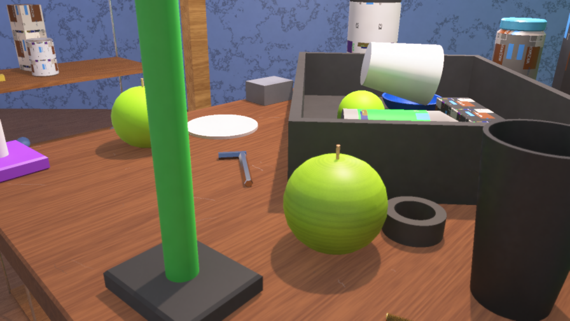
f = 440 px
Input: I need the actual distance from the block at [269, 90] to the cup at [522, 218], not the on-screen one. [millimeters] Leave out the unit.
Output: 513
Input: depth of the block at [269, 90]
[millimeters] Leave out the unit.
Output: 703
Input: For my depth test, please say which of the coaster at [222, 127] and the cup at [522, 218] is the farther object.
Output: coaster
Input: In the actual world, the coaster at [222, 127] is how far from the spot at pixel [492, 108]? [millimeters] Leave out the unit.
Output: 396
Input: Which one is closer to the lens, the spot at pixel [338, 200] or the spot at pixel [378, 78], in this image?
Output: spot at pixel [338, 200]
